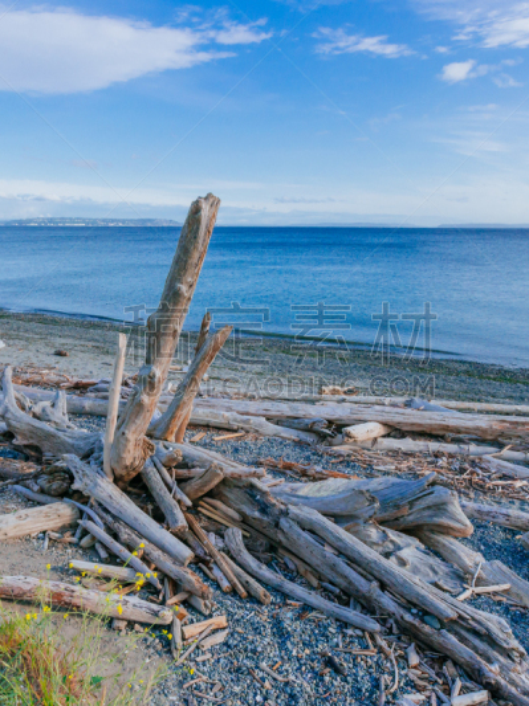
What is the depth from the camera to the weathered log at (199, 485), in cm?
439.5
